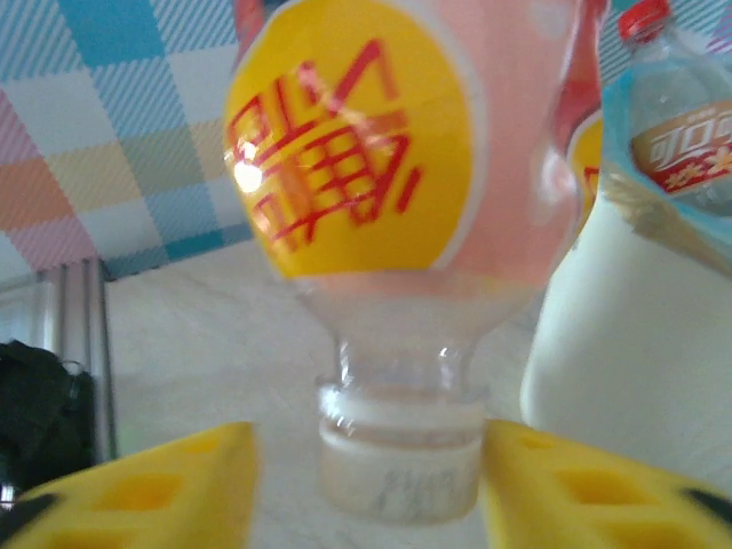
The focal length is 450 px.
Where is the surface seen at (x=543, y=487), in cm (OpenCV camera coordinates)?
(2.7, 3.1, 6.5)

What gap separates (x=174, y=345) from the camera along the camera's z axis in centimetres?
53.2

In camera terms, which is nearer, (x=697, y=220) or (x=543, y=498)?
(x=543, y=498)

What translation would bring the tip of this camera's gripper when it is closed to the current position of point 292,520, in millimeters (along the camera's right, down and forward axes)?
(-61, 179, 297)

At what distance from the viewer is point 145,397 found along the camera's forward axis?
1.585 ft

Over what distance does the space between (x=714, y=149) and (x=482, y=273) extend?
280mm

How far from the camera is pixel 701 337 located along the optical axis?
0.704 feet

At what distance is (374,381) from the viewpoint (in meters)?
0.077

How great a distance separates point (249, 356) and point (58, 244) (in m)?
0.335

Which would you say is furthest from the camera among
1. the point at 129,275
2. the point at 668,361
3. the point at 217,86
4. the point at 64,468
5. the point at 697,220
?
the point at 129,275

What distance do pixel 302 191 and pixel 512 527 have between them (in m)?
0.067

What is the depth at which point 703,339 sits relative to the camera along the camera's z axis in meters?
0.214

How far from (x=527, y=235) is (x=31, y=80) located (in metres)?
0.598

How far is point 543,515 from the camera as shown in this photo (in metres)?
0.064

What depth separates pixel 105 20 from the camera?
1.562 feet

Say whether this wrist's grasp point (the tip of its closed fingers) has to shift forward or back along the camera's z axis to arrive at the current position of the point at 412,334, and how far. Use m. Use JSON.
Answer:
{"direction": "back", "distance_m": 0.017}

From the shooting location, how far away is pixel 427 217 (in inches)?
2.65

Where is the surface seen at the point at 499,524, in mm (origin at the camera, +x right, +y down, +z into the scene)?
(26, 46, 83)

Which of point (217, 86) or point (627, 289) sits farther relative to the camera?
point (217, 86)

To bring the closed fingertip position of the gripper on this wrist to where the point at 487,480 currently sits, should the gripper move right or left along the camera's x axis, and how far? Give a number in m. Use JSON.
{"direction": "right", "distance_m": 0.024}

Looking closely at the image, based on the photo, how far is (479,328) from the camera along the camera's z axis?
3.11 inches

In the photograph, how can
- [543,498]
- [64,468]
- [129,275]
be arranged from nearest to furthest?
[543,498]
[64,468]
[129,275]

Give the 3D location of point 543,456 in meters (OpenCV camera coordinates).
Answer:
(0.030, 0.029, 0.073)

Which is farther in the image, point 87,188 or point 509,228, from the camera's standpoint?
point 87,188

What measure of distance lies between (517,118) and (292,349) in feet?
1.578

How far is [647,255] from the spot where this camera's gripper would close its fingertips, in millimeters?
196

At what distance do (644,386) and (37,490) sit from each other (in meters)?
0.473
